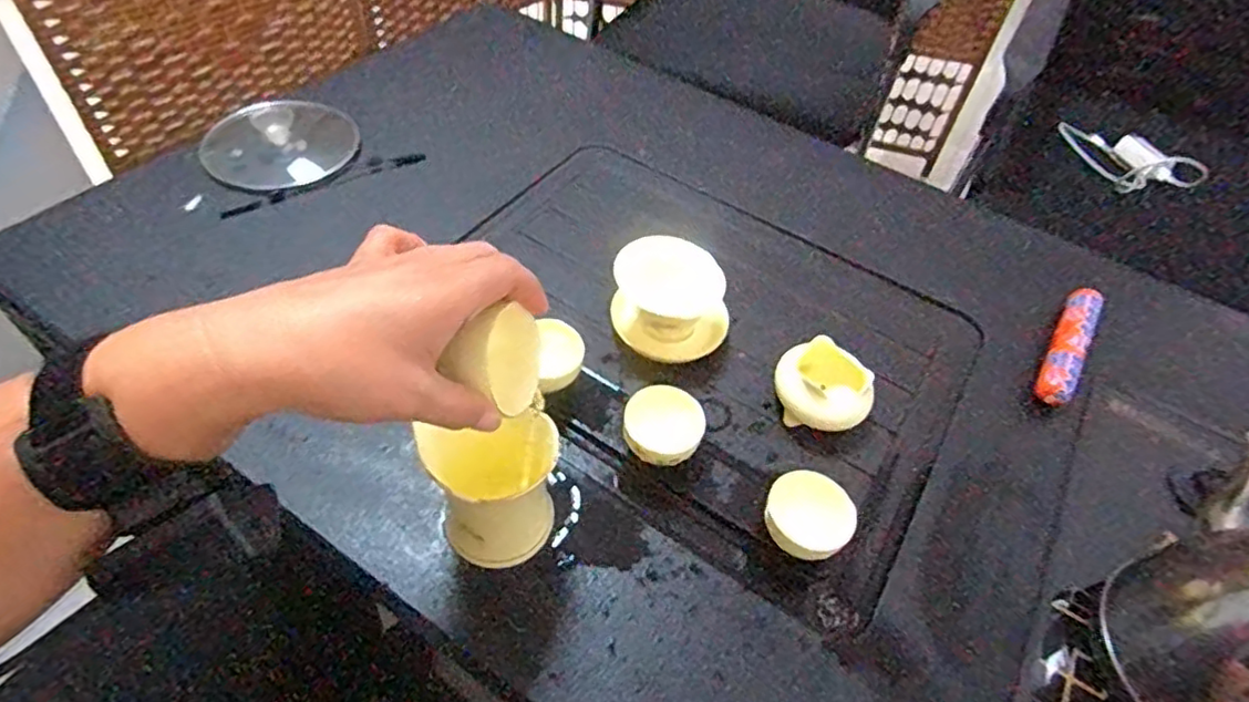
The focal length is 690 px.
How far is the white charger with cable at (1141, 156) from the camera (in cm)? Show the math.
Edge pixels: (1058, 122), (1203, 182)
Real size ≈ 23.0 cm
Size in the image = √((1203 − 1058)² + (182 − 122)²) = 157 px
Depth = focal length × real size ÷ size in the image = 690 × 23.0 ÷ 157 = 101.1 cm
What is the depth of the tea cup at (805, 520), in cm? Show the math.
Edge pixels: (763, 515), (858, 515)
Real size ≈ 6.8 cm
Size in the image = 858 − 763 = 95 px
Depth = focal length × real size ÷ size in the image = 690 × 6.8 ÷ 95 = 49.4 cm
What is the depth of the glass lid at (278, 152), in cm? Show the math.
Edge pixels: (199, 159), (359, 130)
Real size ≈ 17.1 cm
Size in the image = √((359 − 199)² + (159 − 130)²) = 163 px
Depth = focal length × real size ÷ size in the image = 690 × 17.1 ÷ 163 = 72.4 cm
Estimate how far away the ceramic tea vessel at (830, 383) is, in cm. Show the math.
Edge pixels: (773, 383), (873, 383)
Real size ≈ 8.2 cm
Size in the image = 873 − 773 = 100 px
Depth = focal length × real size ÷ size in the image = 690 × 8.2 ÷ 100 = 56.6 cm
